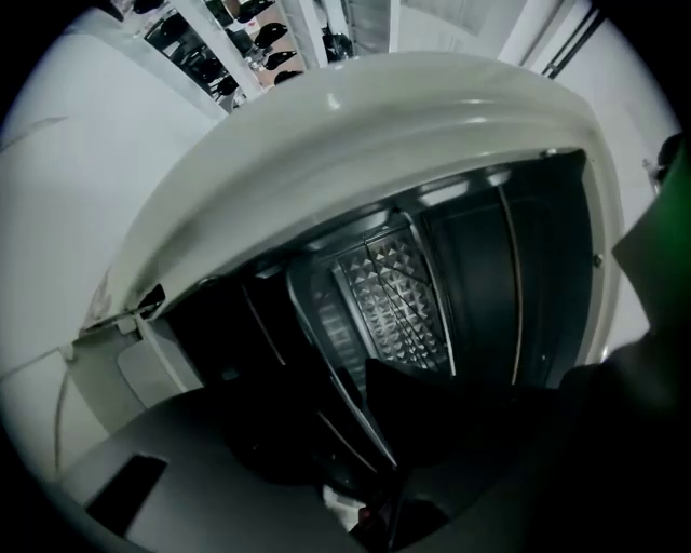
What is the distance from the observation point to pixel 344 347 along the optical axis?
313mm

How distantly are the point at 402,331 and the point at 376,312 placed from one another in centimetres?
6.8

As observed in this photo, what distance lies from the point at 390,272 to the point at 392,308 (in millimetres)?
68

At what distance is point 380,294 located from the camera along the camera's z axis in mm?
292

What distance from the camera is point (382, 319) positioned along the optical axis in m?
0.301

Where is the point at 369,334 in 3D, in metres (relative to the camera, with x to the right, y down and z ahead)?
(0.053, 0.104, 0.308)

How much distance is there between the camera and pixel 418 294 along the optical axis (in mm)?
288

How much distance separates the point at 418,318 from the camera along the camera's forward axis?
0.974 ft

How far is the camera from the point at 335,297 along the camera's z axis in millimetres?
291

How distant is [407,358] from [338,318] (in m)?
0.175

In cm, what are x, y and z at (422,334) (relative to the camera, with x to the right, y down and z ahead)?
(16.2, 10.8, 30.4)

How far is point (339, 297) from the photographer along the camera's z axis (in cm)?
29.3

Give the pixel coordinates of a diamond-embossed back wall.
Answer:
(394, 302)

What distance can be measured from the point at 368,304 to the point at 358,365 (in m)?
0.138

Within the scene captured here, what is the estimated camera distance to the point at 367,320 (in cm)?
30.3
